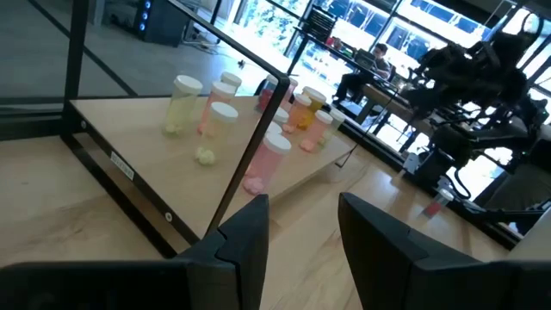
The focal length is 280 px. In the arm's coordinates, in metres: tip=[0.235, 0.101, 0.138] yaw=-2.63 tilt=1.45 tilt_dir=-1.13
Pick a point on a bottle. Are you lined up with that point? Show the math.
Bottle: at (188, 86)
Going straight down, the gripper lands: below the image
Offset right in the image ≈ -0.090 m
Offset up in the image ≈ 0.195 m
Image right, in the arm's axes = (cos(yaw), sin(yaw)) = (cos(-2.63), sin(-2.63)) = (-0.872, -0.490)
Image up, in the arm's axes = (-sin(yaw), cos(yaw)) = (0.490, -0.872)
Move = offset right * image right + offset up * image up = -0.090 * (-0.872, -0.490) + 0.195 * (0.490, -0.872) = (0.174, -0.126) m
New position = tip + move = (0.235, 0.101) + (0.174, -0.126) = (0.409, -0.025) m
Distance to move = sqrt(0.174^2 + (-0.126)^2) = 0.215 m
Lined up (within 0.02 m)? 0.215 >= 0.02, so no
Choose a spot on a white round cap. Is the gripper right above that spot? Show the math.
White round cap: at (222, 89)
Going straight down, the gripper lands: below the image
Offset right in the image ≈ -0.060 m
Offset up in the image ≈ 0.220 m
Image right, in the arm's axes = (cos(yaw), sin(yaw)) = (cos(-2.63), sin(-2.63)) = (-0.872, -0.490)
Image up, in the arm's axes = (-sin(yaw), cos(yaw)) = (0.490, -0.872)
Move = offset right * image right + offset up * image up = -0.060 * (-0.872, -0.490) + 0.220 * (0.490, -0.872) = (0.160, -0.162) m
New position = tip + move = (0.235, 0.101) + (0.160, -0.162) = (0.395, -0.061) m
Distance to move = sqrt(0.160^2 + (-0.162)^2) = 0.228 m
Lined up (within 0.02 m)? 0.228 >= 0.02, so no
